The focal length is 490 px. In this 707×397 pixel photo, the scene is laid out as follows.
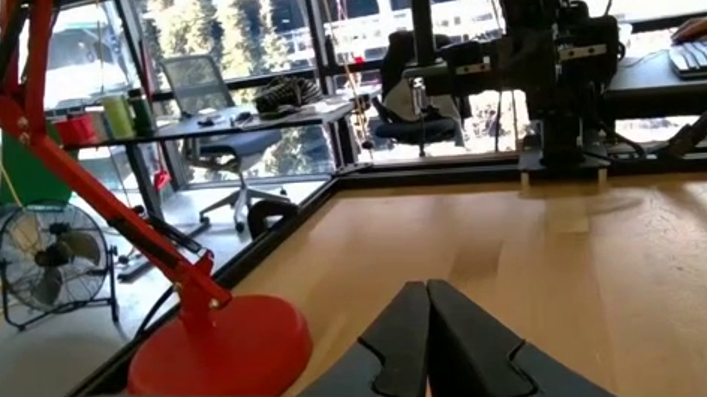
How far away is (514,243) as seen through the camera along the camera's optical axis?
540 millimetres

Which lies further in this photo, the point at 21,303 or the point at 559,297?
the point at 21,303

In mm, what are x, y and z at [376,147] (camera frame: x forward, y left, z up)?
(2997, -146, 311)

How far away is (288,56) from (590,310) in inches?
133.48

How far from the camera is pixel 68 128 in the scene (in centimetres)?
271.3

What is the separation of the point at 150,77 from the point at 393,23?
6.345 feet

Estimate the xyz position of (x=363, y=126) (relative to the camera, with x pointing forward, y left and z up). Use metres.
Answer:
(2.856, -0.061, 0.417)

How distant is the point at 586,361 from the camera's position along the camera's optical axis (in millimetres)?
341

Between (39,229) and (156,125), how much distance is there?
0.831 m

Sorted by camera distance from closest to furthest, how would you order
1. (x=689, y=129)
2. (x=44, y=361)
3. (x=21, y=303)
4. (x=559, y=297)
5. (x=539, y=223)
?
(x=559, y=297) < (x=539, y=223) < (x=689, y=129) < (x=44, y=361) < (x=21, y=303)

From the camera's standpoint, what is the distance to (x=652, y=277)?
423 mm

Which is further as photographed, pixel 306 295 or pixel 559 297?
pixel 306 295

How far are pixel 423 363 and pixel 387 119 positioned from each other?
2.910 metres

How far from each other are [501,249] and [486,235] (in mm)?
44

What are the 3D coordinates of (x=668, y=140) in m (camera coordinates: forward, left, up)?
(0.662, -0.448, 0.083)

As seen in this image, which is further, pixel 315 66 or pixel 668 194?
pixel 315 66

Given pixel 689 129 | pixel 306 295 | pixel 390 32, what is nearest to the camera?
pixel 306 295

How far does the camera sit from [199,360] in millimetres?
393

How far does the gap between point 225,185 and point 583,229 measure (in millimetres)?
3870

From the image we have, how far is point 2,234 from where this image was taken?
2705 millimetres

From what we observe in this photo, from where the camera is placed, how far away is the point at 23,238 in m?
2.699

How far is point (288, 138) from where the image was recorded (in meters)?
3.576

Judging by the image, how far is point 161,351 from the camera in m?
0.415
